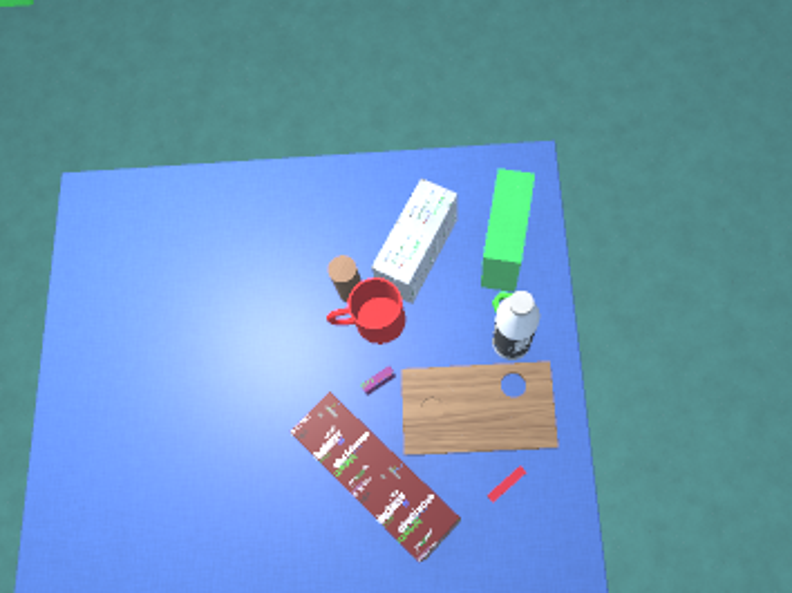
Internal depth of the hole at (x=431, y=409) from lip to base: 0.6 cm
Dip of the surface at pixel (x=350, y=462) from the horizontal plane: 0°
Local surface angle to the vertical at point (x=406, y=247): 90°
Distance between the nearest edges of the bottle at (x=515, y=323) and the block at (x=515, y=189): 5.0 cm
